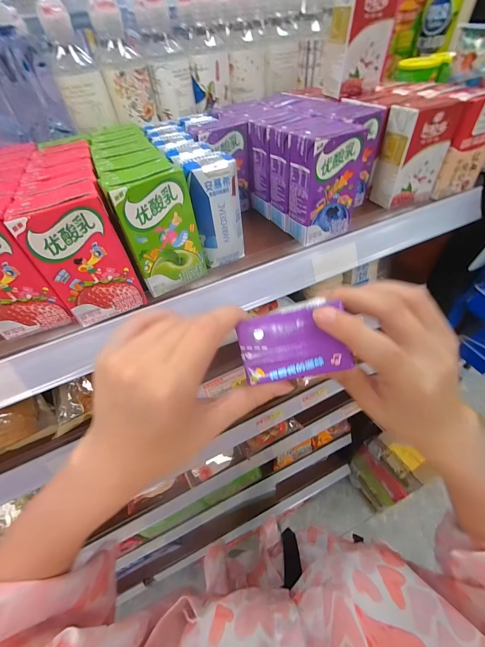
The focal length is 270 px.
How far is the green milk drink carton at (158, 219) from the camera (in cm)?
26.1
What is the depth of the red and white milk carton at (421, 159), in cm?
33.8
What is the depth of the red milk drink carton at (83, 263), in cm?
23.7
